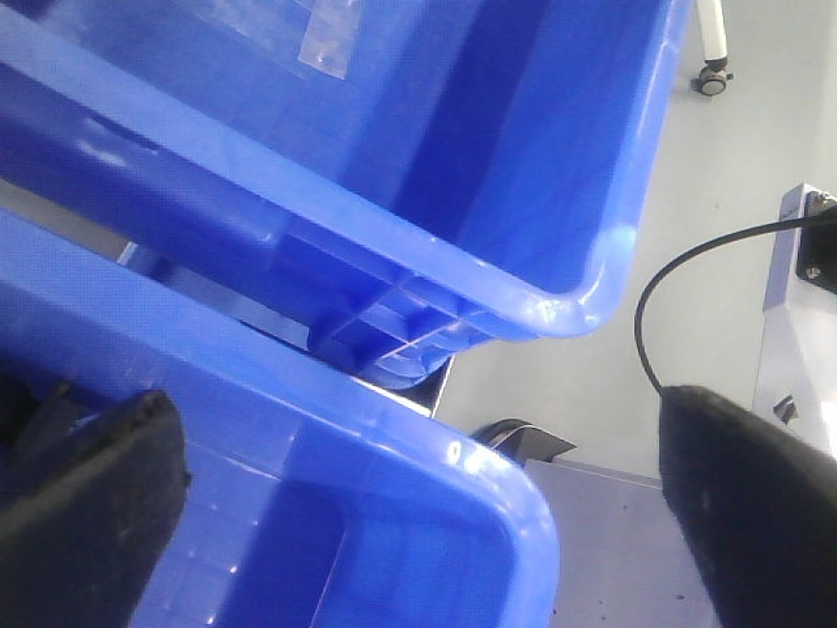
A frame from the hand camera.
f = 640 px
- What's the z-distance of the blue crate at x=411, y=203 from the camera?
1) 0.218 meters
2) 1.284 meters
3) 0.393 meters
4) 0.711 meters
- 3
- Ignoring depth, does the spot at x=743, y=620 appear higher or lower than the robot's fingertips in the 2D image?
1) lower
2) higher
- 1
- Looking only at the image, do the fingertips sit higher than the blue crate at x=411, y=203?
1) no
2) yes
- 1
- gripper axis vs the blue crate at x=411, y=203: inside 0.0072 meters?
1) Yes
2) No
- 2
